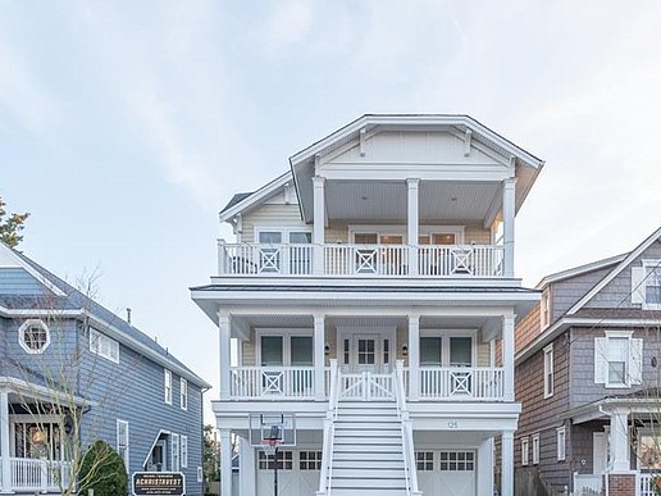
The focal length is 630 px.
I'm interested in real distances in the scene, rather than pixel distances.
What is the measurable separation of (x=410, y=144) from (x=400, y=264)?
9.87ft

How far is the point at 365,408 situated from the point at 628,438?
20.1 ft

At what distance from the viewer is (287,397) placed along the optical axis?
14.8 meters

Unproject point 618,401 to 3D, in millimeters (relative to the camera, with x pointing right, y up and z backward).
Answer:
(6432, -3431, -13619)

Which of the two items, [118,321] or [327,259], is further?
[118,321]

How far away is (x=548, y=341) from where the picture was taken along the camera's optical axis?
60.6ft

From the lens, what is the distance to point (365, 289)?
14784mm

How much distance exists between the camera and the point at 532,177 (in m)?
15.9

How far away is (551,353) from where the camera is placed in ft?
60.9

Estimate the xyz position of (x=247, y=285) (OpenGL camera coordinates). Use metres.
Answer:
(-1.95, -0.89, -15.10)

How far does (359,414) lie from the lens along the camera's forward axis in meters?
14.1

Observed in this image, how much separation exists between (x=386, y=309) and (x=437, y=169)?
142 inches

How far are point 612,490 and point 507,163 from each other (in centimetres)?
787

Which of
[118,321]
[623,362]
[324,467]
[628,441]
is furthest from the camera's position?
[118,321]

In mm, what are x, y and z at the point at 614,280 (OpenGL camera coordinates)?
(7857, -882, -17001)

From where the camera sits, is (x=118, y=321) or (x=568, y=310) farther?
(x=118, y=321)

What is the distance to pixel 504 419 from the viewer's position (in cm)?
1425

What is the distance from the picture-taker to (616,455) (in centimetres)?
1376

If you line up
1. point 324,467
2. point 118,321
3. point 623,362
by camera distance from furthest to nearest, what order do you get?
1. point 118,321
2. point 623,362
3. point 324,467

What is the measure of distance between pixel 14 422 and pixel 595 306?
53.8ft

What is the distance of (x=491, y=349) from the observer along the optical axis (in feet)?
56.5

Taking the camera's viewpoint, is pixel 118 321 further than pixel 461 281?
Yes

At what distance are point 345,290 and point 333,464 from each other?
13.4 feet
